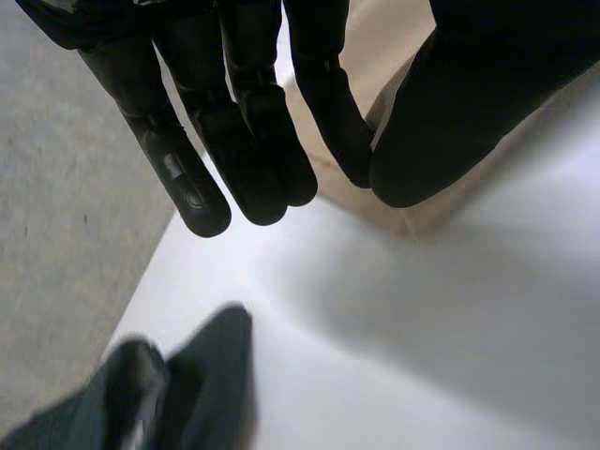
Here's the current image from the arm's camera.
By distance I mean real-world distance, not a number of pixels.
| Euclidean the spot at pixel (77, 150)–the spot at pixel (44, 404) | 33.1 cm |
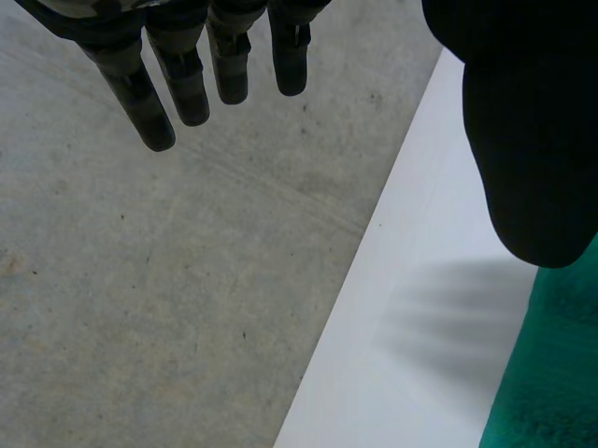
| Euclidean the concrete floor at (141, 281)–the spot at pixel (230, 350) | 15.0 cm |
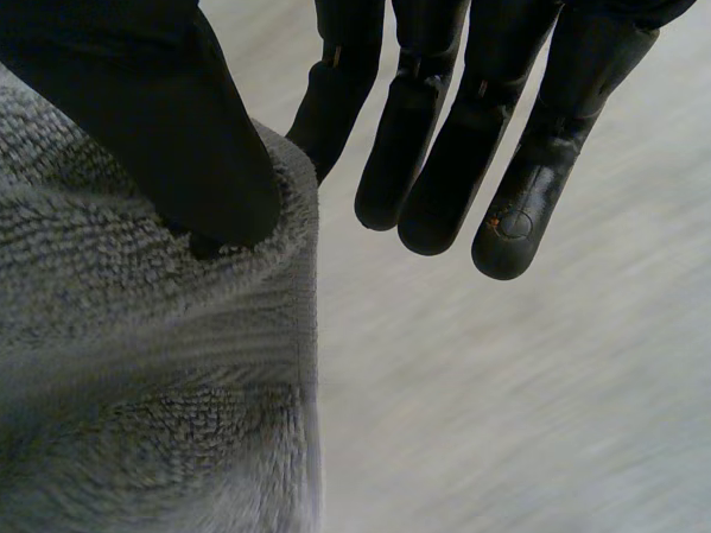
| Euclidean the spot at pixel (696, 133)–the spot at pixel (627, 129) | 7.6 cm |
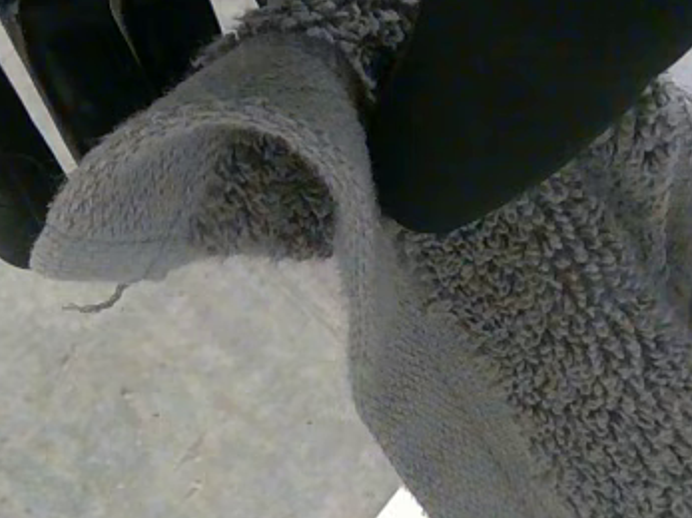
| Euclidean the spot at pixel (120, 509)–the spot at pixel (276, 491) | 11.9 cm |
